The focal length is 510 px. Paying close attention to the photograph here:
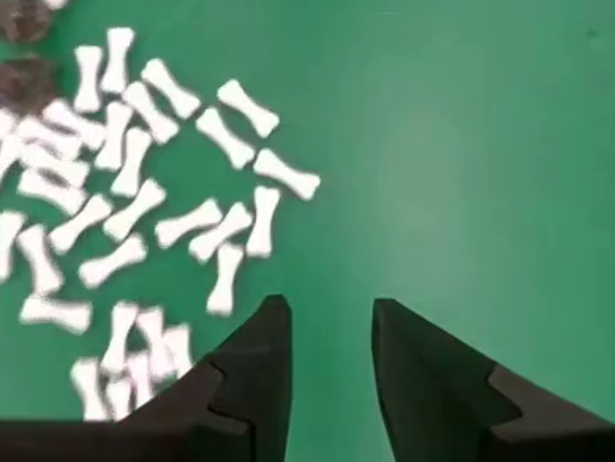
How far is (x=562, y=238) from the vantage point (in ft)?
0.649

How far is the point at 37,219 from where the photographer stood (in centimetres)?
18.9

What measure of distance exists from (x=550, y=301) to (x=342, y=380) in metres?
0.084

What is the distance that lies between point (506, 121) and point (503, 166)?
0.018 metres

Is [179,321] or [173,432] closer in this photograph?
[173,432]

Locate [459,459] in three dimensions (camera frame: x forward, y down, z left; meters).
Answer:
(0.066, 0.029, -0.019)

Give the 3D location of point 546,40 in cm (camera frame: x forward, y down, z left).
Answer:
(20.2, -7.4, -9.2)

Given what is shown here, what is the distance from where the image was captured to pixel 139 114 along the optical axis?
193 millimetres

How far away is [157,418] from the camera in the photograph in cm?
5.8

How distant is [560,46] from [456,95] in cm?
4.5

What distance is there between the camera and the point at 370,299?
0.194 meters

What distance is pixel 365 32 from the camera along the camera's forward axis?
7.88 inches

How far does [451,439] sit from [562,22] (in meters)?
0.190

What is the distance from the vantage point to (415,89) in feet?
0.654

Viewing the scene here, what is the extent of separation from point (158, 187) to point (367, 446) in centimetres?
12.4

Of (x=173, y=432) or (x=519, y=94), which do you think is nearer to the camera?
(x=173, y=432)

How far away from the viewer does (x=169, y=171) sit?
19.3cm

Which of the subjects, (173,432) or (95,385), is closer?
(173,432)

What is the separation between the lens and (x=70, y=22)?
0.646 ft

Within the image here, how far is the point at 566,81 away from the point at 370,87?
0.075 m

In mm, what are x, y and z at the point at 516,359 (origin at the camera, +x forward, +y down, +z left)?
(195, 48, -78)
